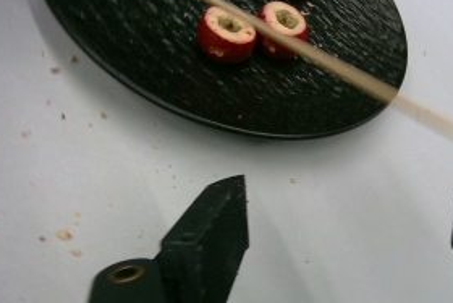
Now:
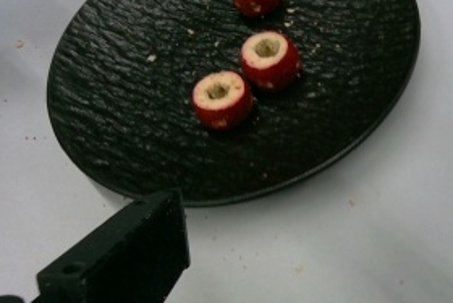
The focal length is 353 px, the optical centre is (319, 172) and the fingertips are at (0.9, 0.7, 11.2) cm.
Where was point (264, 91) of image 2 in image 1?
[264, 51]
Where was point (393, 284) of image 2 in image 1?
[298, 261]
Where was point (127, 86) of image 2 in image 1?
out of view
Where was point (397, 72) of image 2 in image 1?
[375, 101]
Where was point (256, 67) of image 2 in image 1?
[272, 27]
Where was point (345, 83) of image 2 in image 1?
[331, 86]
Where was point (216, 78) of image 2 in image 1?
[231, 13]
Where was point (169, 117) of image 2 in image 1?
[162, 17]
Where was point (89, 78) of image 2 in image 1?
out of view
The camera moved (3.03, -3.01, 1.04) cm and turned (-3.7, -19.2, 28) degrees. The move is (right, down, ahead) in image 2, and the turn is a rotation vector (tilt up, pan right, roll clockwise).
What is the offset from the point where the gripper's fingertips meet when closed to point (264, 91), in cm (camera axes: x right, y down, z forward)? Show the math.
In image 1: (264, 51)
Lens distortion: small
Corrected for the turn = (264, 51) rotated by (3.7, 19.2, -28) degrees = (322, 41)
Parallax in x = 322 - 264 = 58 px
Pixels from centre = 322 - 319 = 3 px
Depth = (focal length * move right - pixels from centre * move ahead) / parallax = (353 * 3.03 - 3 * 1.04) / 58 = (1069.59 - 3.12) / 58 = 1066.47 / 58 = 18.4 cm
Right of the camera = (x - centre x) * depth / focal length = (264 - 319) * 18.4 / 353 = -2.9 cm
Down from the camera = (y - centre y) * depth / focal length = (91 - 172) * 18.4 / 353 = -4.2 cm
From the fingertips = (right, down, depth) - fingertips = (-2.9, -4.2, 18.4) - (0.9, 0.7, 11.2) = (-3.8, -4.9, 7.2) cm
Is that point where the fingertips would close? no
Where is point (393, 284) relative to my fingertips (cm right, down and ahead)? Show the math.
In image 1: (298, 261)
Lens distortion: small
Corrected for the turn = (298, 261) rotated by (3.7, 19.2, -28) degrees = (455, 212)
Parallax in y = 212 - 284 = -72 px
Pixels from centre = 212 - 172 = 40 px
Depth = (focal length * move down - pixels from centre * move ahead) / parallax = (353 * (-3.01) - 40 * 1.04) / (-72) = (-1062.53 - 41.6) / (-72) = -1104.13 / (-72) = 15.3 cm
Right of the camera = (x - centre x) * depth / focal length = (393 - 319) * 15.3 / 353 = 3.2 cm
Down from the camera = (y - centre y) * depth / focal length = (284 - 172) * 15.3 / 353 = 4.9 cm
From the fingertips = (right, down, depth) - fingertips = (3.2, 4.9, 15.3) - (0.9, 0.7, 11.2) = (2.3, 4.2, 4.1) cm
Is that point where the fingertips would close? no
